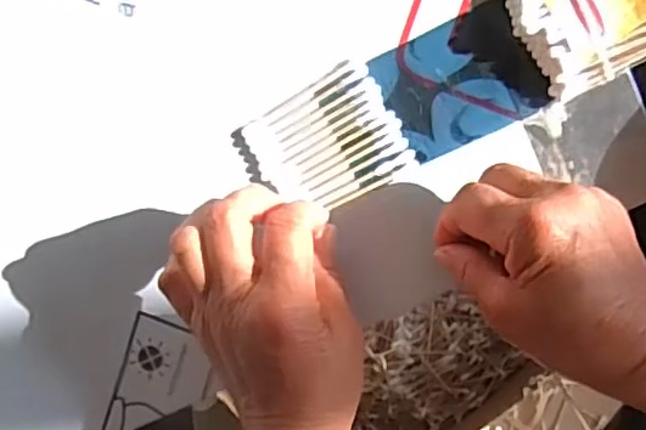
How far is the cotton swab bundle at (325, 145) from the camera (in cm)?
36.7
